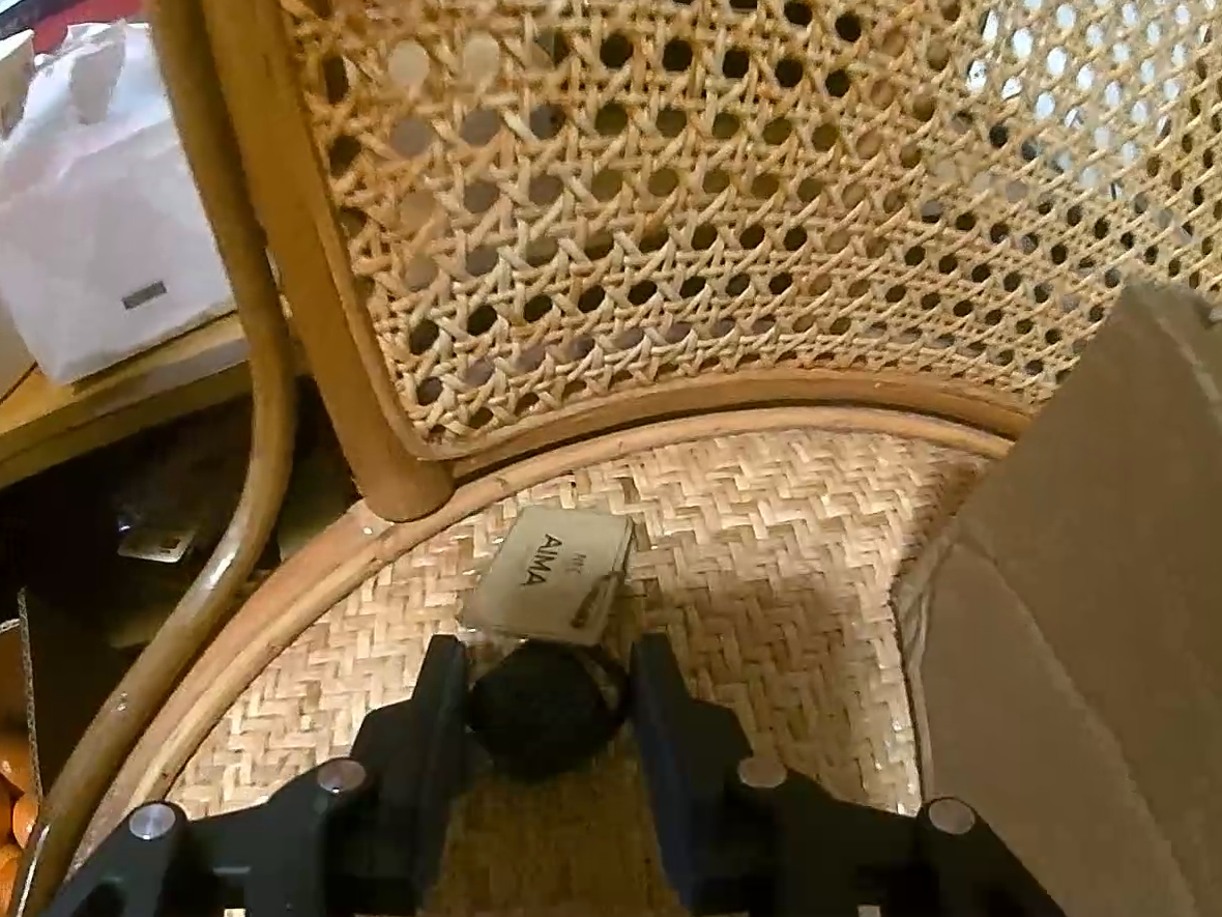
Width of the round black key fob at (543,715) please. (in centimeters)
3.1 cm
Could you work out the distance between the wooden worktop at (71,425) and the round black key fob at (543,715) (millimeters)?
195 mm
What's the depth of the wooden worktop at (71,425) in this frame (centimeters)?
18.4 cm
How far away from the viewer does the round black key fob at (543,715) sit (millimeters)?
120 mm
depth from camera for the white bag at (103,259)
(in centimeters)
15.2 cm
